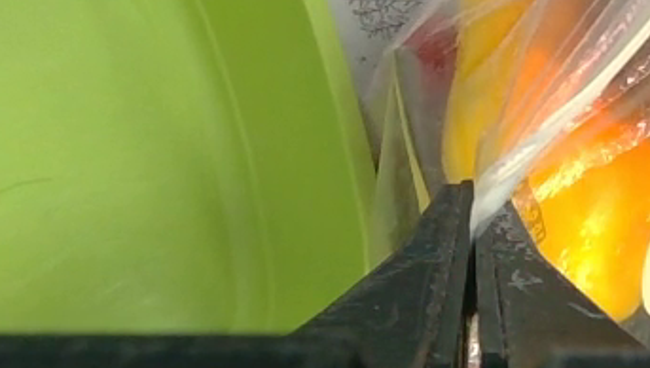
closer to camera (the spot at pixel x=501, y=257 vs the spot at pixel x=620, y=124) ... The spot at pixel x=501, y=257.
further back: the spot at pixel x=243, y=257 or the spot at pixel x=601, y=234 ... The spot at pixel x=243, y=257.
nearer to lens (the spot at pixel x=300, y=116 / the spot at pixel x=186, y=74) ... The spot at pixel x=300, y=116.
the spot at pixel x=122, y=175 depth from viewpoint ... 32 cm.
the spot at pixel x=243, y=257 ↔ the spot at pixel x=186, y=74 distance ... 8 cm.
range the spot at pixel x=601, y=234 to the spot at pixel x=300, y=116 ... 14 cm.
